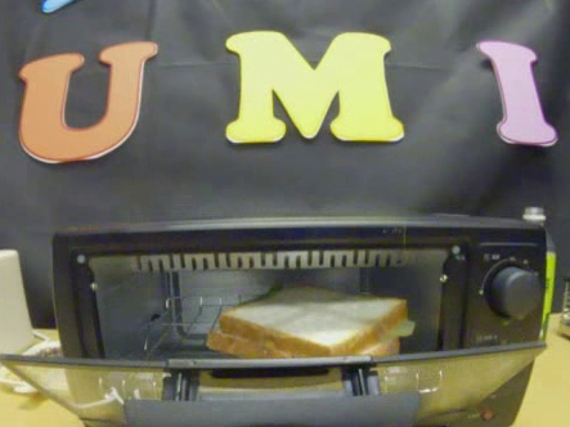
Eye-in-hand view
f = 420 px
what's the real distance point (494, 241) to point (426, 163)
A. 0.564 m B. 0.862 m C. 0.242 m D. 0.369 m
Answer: A
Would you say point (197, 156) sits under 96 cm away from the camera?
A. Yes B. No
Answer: A
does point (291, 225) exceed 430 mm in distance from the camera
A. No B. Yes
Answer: A
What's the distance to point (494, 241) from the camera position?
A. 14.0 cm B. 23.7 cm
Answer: B
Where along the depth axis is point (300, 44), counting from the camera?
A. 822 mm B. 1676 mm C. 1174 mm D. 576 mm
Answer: A
